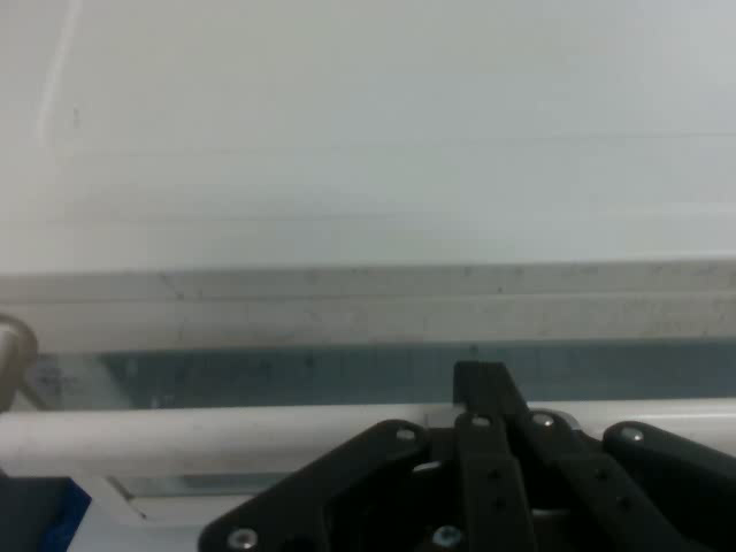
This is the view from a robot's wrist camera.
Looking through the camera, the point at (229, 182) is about 238 millimetres away.
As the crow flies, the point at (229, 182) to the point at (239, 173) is 5 millimetres.
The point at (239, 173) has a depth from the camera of 241 millimetres.
